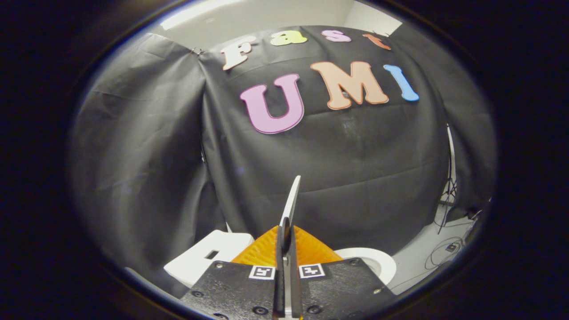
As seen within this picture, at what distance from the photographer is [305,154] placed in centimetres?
57.1

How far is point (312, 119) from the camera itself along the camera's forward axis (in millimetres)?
567

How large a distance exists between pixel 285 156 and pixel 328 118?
0.259 m

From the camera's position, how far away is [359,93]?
52.8 centimetres

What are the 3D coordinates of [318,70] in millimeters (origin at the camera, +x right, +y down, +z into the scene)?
(150, -522, 554)

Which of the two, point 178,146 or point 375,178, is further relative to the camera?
point 375,178

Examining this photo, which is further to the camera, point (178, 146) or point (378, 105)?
point (378, 105)

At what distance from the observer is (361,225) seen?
1.728 ft

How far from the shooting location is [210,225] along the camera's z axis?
440 millimetres

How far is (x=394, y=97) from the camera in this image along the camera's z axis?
50.1 centimetres

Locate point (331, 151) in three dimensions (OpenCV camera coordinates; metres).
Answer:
(0.173, -0.053, 0.555)

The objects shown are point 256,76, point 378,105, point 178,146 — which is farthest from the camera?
point 256,76

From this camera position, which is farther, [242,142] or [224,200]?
[242,142]

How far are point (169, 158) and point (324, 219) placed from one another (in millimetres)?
683

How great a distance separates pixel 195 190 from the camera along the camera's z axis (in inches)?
17.73

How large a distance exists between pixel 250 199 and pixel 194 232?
29.8cm

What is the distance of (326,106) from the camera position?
55.6 centimetres

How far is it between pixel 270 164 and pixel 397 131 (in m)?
0.618

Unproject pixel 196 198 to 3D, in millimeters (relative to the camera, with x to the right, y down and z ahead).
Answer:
(-341, 149, 436)

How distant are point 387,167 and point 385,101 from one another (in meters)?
0.367

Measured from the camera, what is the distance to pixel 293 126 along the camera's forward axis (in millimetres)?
581

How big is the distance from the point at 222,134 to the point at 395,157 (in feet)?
2.672

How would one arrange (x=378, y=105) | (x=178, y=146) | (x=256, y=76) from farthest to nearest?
(x=256, y=76), (x=378, y=105), (x=178, y=146)
